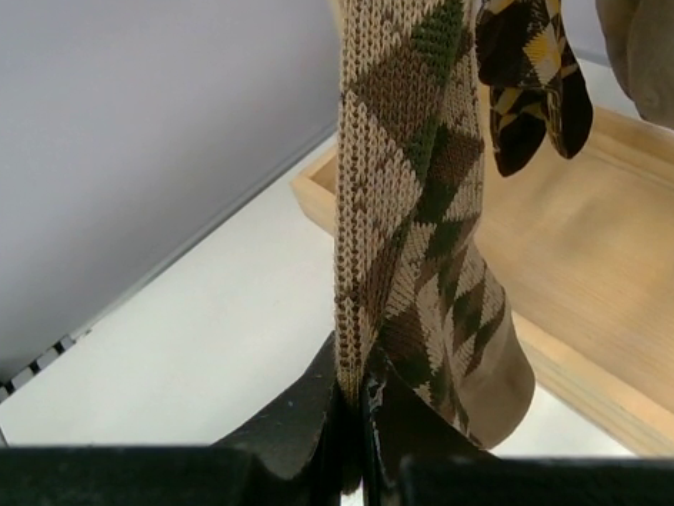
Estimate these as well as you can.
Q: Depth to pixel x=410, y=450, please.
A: 7.6 centimeters
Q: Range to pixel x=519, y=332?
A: 38.4 centimeters
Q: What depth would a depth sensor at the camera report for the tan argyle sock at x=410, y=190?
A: 10.9 centimeters
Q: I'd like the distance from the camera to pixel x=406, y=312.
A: 12.9 centimeters
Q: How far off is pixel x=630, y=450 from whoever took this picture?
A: 36.0 centimeters
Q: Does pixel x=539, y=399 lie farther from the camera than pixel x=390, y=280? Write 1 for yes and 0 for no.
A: 1
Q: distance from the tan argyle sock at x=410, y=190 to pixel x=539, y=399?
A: 34.4 centimeters
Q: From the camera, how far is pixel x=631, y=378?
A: 38.7 centimeters
